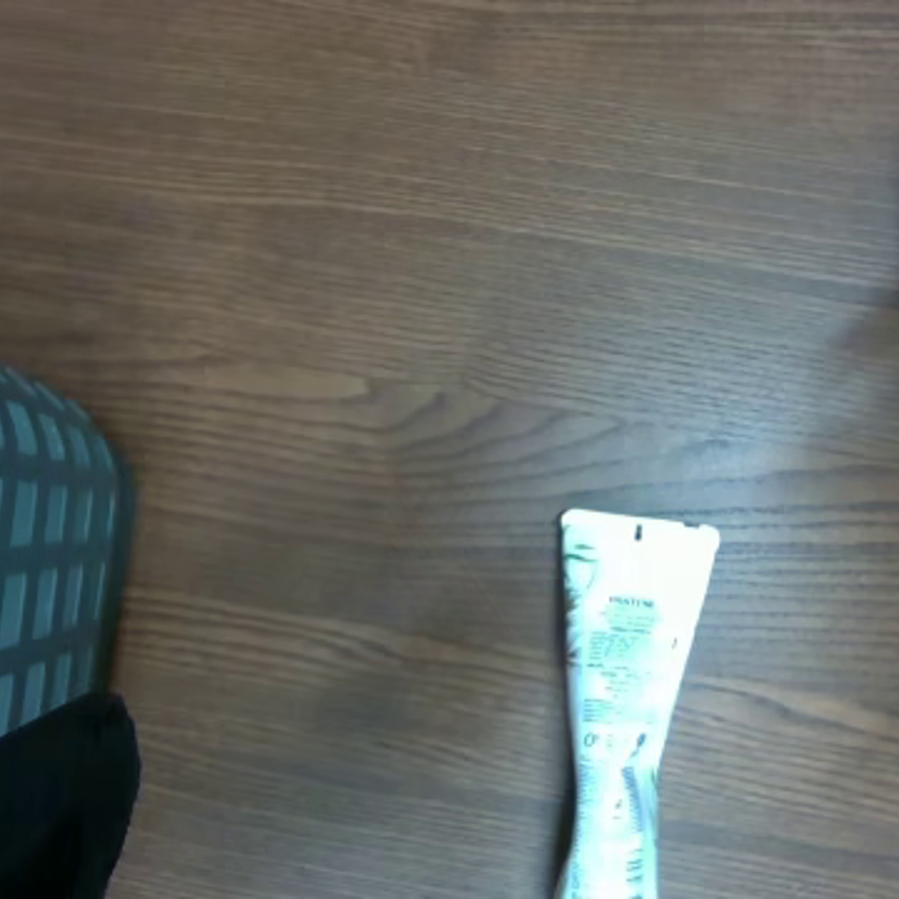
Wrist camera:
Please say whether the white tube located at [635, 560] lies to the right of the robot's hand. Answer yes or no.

yes

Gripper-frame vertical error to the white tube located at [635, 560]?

It's 14.7 cm down.

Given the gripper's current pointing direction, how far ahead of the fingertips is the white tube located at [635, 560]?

Roughly 25.9 cm ahead of the tips.

